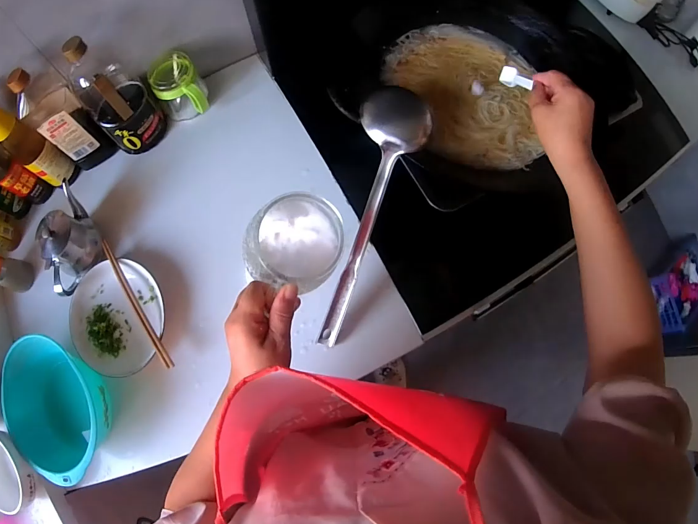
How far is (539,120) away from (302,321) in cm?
40.2

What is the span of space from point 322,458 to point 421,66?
0.538 meters

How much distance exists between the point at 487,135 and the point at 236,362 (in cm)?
43.9

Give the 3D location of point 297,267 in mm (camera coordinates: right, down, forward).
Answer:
(-53, 6, 397)

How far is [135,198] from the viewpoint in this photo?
57.4 cm

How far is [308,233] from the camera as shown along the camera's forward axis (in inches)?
15.23

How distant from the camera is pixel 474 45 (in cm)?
53.7

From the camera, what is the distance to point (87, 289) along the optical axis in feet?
1.683

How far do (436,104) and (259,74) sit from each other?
0.339m

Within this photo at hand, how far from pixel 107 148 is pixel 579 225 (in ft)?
2.398

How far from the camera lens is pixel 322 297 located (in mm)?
538

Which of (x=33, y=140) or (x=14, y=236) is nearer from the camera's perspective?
(x=33, y=140)

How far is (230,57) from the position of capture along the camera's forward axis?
61.4cm

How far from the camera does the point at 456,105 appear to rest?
51.1 centimetres

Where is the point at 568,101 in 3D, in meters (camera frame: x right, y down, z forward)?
(0.222, -0.155, 0.307)

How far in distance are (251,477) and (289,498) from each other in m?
0.143

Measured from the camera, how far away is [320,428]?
16.18 inches

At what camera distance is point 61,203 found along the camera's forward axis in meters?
0.561

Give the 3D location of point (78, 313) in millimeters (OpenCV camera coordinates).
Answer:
(-433, 87, 498)
